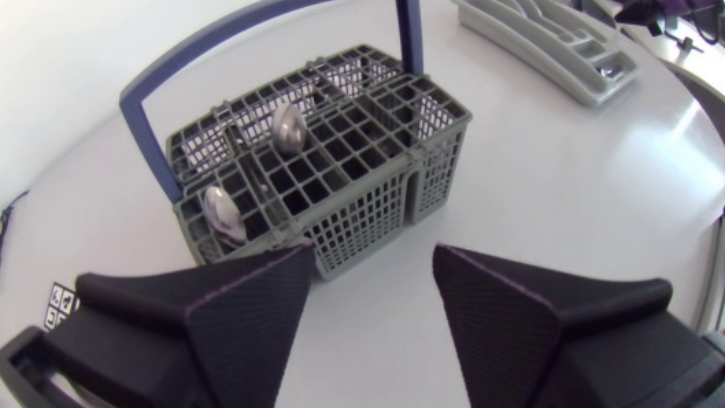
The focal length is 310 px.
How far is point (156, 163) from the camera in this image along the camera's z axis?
16.2 centimetres

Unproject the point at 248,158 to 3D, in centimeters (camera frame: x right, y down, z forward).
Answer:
(-8.2, -3.2, 21.1)

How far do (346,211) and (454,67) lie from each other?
0.364 m

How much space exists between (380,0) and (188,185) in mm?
661

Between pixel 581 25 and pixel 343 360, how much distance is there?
0.779m

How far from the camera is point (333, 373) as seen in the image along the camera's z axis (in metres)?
0.234

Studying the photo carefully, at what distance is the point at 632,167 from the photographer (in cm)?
31.6

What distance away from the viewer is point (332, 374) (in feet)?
0.765

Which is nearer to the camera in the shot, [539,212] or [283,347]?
[283,347]

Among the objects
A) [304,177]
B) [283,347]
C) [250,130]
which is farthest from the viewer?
[250,130]

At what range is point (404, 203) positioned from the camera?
250 millimetres

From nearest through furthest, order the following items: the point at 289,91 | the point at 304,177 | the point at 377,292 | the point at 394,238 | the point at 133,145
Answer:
the point at 304,177
the point at 289,91
the point at 377,292
the point at 394,238
the point at 133,145

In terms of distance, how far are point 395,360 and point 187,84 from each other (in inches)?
22.21

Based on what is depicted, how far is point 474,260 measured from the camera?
7.5 cm

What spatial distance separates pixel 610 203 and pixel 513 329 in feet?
1.189

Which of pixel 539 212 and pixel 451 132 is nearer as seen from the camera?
pixel 451 132

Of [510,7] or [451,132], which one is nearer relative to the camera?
[451,132]

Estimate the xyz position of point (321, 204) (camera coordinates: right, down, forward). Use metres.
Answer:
(-0.024, 0.001, 0.183)

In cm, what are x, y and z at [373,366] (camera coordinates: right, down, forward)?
(0.8, 13.6, 23.5)

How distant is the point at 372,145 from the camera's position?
0.204 metres

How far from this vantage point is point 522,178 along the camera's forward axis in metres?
0.324

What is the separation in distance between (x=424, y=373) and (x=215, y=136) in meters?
0.256

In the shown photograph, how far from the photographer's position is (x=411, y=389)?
222mm
